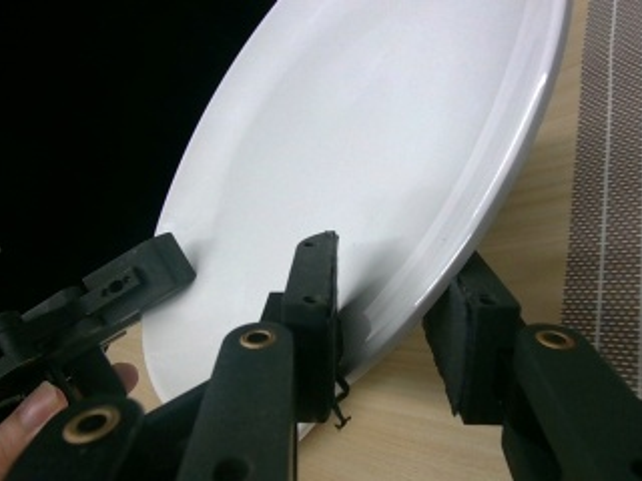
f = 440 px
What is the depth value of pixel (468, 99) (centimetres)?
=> 10.9cm
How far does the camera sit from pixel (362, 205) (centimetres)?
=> 14.9cm
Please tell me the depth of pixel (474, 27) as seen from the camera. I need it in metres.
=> 0.119m
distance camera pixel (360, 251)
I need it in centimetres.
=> 13.2cm
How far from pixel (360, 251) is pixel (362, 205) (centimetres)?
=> 2.3cm
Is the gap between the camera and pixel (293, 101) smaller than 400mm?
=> yes
